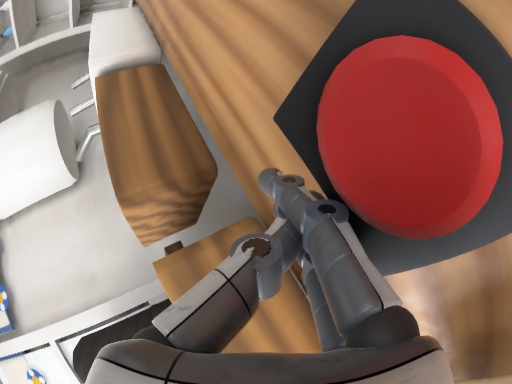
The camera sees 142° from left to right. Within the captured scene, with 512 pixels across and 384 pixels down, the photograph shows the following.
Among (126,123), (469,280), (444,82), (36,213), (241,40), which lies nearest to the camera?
(444,82)

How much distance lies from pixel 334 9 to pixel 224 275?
158mm

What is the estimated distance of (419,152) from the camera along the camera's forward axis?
0.035 m

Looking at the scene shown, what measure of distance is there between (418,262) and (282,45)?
0.164 meters

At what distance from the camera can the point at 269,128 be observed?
180 mm

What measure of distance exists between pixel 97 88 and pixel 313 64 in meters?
0.357

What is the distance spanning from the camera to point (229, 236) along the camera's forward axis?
0.214 m

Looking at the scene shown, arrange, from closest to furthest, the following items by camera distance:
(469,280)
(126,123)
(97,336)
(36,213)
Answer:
(469,280) < (126,123) < (97,336) < (36,213)

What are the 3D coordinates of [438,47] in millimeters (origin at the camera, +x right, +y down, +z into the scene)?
(40, -32, 24)

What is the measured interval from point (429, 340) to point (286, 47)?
177mm

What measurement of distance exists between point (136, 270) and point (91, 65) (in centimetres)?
88.7

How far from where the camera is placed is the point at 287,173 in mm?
183

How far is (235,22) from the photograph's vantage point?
15.6 cm

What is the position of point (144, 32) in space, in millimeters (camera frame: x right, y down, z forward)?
(-253, -362, 319)

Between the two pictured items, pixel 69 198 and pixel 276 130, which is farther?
pixel 69 198

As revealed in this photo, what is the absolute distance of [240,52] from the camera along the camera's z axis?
16.9 centimetres

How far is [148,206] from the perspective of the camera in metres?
0.235

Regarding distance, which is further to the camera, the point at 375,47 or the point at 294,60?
the point at 294,60

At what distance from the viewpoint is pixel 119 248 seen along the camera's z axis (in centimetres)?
83.0

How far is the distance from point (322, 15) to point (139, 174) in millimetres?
242

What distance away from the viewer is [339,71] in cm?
4.6

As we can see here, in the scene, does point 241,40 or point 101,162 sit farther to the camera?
point 101,162

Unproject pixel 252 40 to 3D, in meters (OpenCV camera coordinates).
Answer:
(-0.003, -0.137, 0.151)
